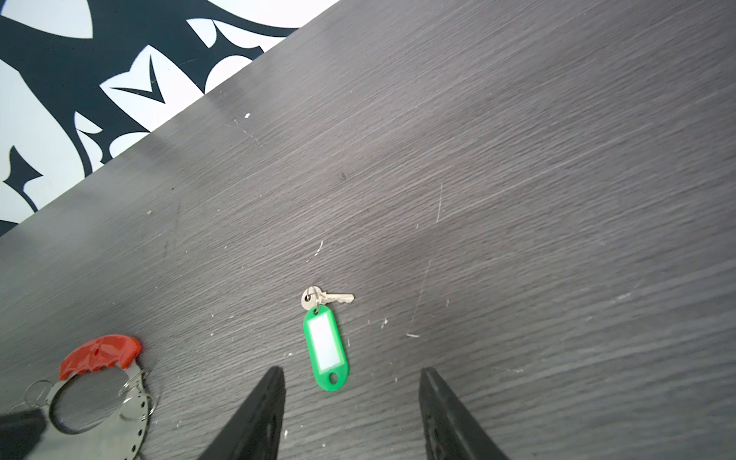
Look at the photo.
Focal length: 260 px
Prompt: Which one is closer to the lens, the point at [556, 181] or the point at [111, 205], in this image? Answer in a sentence.
Response: The point at [556, 181] sits closer.

Prompt: Please report the distance between the lens and the point at [127, 214]. (Unit: m) Answer in a sentence.
Response: The point at [127, 214] sits about 0.345 m away.

Prompt: From the camera, how far is the point at [73, 317]? (Unit: m) Answer in a sentence.
Response: Its depth is about 0.300 m.

Prompt: which one closer to camera, the point at [88, 217] or the point at [564, 18]? Answer in a sentence.
Response: The point at [564, 18] sits closer.

Prompt: What is the true 3D distance from the point at [93, 85] to the point at [564, 18]? (Unit: m) Tell me briefly.
Response: Best guess: 0.574 m.

Prompt: Tell me the distance between the point at [111, 205] and the point at [73, 317]. (Unit: m) Tell me briefly.
Response: Best guess: 0.153 m.

Prompt: Find the distance between the point at [127, 214] and the point at [556, 181]. (Unit: m) Tell me briefly.
Response: Around 0.463 m.

Prompt: What's the camera's distance to the point at [93, 85]? (Unit: m) Tell me briefly.
Response: Approximately 0.378 m.

